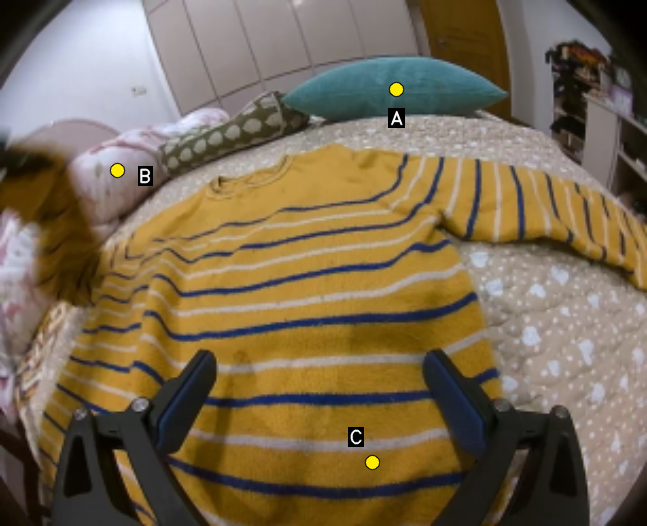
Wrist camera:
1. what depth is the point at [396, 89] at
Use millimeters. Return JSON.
{"value_mm": 331}
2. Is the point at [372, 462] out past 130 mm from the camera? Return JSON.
{"value": false}
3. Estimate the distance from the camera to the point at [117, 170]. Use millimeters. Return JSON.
{"value_mm": 439}
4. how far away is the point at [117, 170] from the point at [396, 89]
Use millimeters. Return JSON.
{"value_mm": 667}
